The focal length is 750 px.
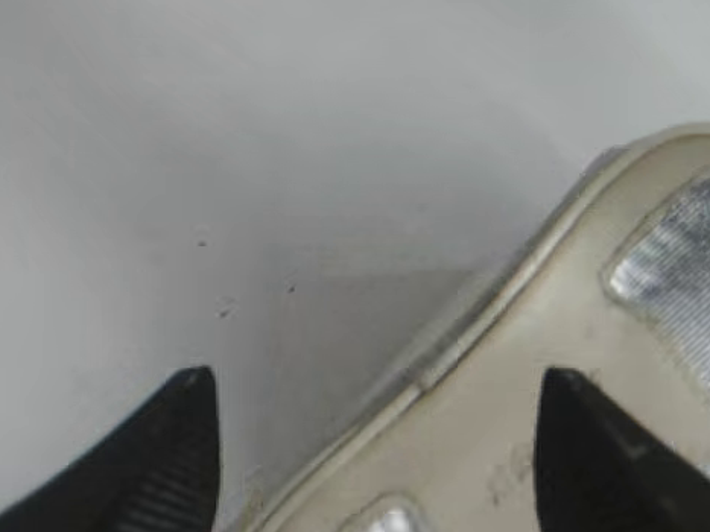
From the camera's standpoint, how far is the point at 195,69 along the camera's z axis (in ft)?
1.136

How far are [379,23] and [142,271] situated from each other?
161 mm

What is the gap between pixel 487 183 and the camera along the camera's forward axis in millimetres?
341

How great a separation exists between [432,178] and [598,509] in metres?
0.256

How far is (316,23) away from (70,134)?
0.410 ft

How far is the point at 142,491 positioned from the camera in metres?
0.086

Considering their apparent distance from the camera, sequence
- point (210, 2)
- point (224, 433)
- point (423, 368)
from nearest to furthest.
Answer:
point (423, 368) → point (224, 433) → point (210, 2)

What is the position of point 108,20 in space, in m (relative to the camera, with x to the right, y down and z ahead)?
(-0.116, -0.116, 0.349)

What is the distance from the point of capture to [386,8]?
35.7 centimetres

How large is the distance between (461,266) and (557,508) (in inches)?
8.85

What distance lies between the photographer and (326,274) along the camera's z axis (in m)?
0.329

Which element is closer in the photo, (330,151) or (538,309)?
(538,309)

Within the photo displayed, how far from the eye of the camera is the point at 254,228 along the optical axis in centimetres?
33.1

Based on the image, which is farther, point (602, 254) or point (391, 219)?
point (391, 219)

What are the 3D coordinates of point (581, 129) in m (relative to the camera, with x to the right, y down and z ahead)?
(0.107, -0.064, 0.349)

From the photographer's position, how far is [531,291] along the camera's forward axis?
0.178m

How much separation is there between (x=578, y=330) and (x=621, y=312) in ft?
0.045

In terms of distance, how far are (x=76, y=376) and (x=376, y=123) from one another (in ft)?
0.557

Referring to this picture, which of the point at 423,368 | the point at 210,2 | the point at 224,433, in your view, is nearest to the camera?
the point at 423,368

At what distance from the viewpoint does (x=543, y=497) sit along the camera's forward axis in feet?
0.387

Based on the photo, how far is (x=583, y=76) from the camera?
1.162 ft

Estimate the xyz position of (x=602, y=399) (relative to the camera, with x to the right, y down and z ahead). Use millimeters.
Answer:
(35, 19, 107)

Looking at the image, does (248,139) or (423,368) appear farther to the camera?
(248,139)
